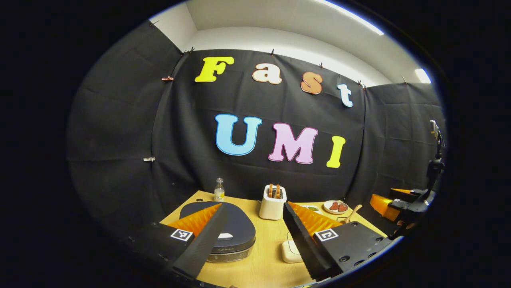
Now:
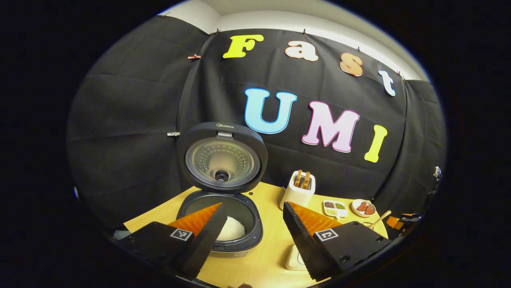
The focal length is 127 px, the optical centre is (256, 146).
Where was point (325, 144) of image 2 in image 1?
[290, 159]
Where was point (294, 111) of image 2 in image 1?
[260, 133]
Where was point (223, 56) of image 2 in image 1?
[195, 79]
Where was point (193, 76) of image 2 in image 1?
[165, 99]
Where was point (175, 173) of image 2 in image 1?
[154, 196]
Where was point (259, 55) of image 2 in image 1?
[229, 80]
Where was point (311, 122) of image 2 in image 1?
[275, 141]
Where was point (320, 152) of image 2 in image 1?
[286, 166]
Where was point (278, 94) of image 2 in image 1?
[245, 119]
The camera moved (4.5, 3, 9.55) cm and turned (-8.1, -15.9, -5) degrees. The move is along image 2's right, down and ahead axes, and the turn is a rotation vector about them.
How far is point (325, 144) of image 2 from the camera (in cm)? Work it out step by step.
Match in image 1: (290, 159)
Lens distortion: too large to triangulate
Depth by eye: about 69.3 cm
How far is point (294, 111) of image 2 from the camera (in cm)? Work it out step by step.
Match in image 1: (260, 133)
Lens distortion: too large to triangulate
Depth by eye: about 71.3 cm
